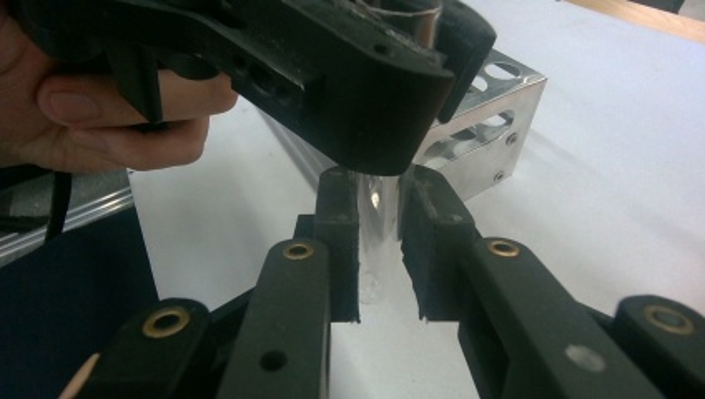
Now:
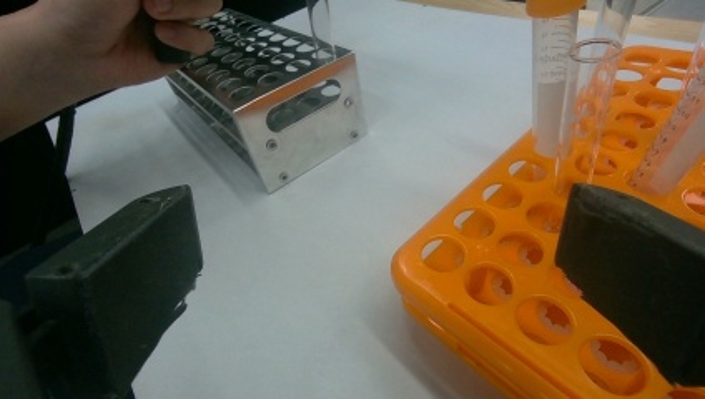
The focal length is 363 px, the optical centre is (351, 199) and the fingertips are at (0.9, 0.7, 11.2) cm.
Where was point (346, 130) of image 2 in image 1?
[494, 171]
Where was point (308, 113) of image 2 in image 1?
[469, 150]
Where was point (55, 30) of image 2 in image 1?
out of view
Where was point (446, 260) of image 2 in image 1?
out of view
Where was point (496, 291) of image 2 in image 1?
out of view
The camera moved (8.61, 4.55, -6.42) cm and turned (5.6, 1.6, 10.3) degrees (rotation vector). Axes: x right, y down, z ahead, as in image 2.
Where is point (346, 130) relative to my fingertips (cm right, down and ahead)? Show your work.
In image 1: (494, 171)
Lens distortion: small
Without the rotation = (494, 171) rotated by (-5.6, -1.6, -10.3) degrees = (478, 183)
Parallax in x = 478 − 346 = 132 px
Pixels from centre = 478 − 351 = 127 px
Depth = (focal length × move right − pixels from centre × move ahead) / parallax = (363 × 8.61 − 127 × (-6.42)) / 132 = (3125.43 − (-815.34)) / 132 = 3940.77 / 132 = 29.9 cm
Right of the camera = (x − centre x) × depth / focal length = (346 − 351) × 29.9 / 363 = -0.4 cm
Down from the camera = (y − centre y) × depth / focal length = (130 − 199) × 29.9 / 363 = -5.7 cm
From the fingertips = (right, down, depth) − fingertips = (-0.4, -5.7, 29.9) − (0.9, 0.7, 11.2) = (-1.3, -6.4, 18.7) cm
Between the fingers? no
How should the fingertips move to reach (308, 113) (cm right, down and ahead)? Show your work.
In image 1: (469, 150)
Lens distortion: small
Without the rotation = (469, 150) rotated by (-5.6, -1.6, -10.3) degrees = (449, 167)
Parallax in x = 449 − 308 = 141 px
Pixels from centre = 449 − 351 = 98 px
Depth = (focal length × move right − pixels from centre × move ahead) / parallax = (363 × 8.61 − 98 × (-6.42)) / 141 = (3125.43 − (-629.16)) / 141 = 3754.59 / 141 = 26.6 cm
Right of the camera = (x − centre x) × depth / focal length = (308 − 351) × 26.6 / 363 = -3.2 cm
Down from the camera = (y − centre y) × depth / focal length = (113 − 199) × 26.6 / 363 = -6.3 cm
From the fingertips = (right, down, depth) − fingertips = (-3.2, -6.3, 26.6) − (0.9, 0.7, 11.2) = (-4.1, -7.0, 15.4) cm
Between the fingers? no
